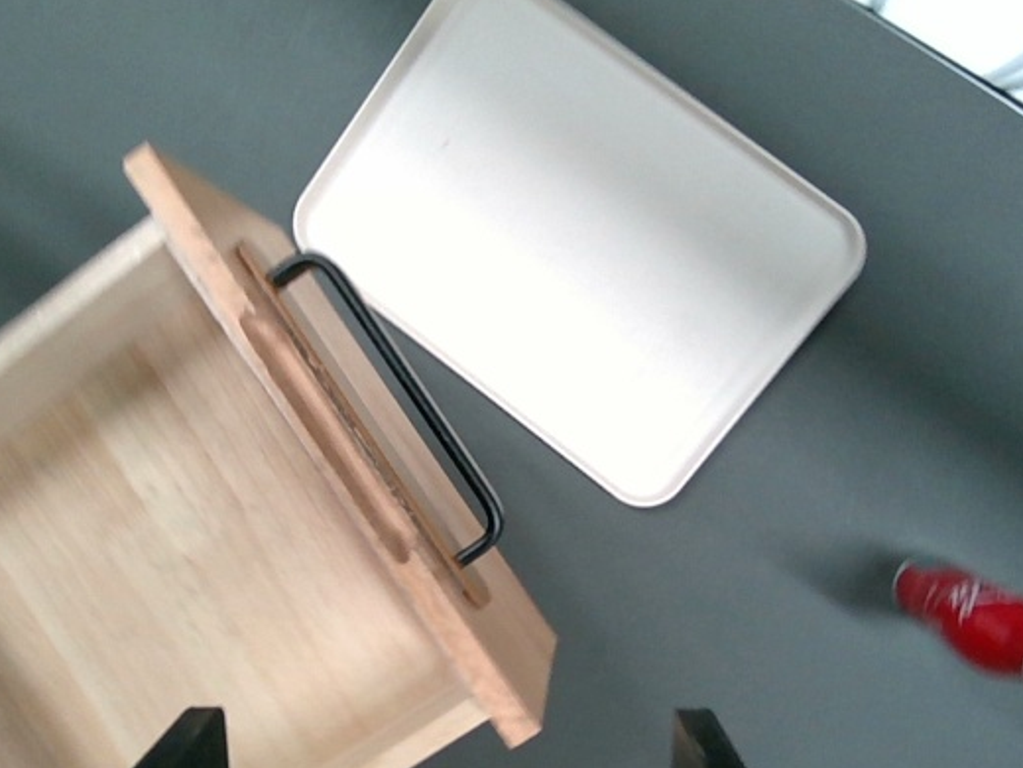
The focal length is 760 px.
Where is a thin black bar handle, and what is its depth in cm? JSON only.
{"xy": [303, 262], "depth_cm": 35.1}
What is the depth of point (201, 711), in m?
0.14
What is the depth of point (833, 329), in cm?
57.3
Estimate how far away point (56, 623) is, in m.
0.45
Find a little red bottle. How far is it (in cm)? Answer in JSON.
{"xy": [988, 623], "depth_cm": 45.7}
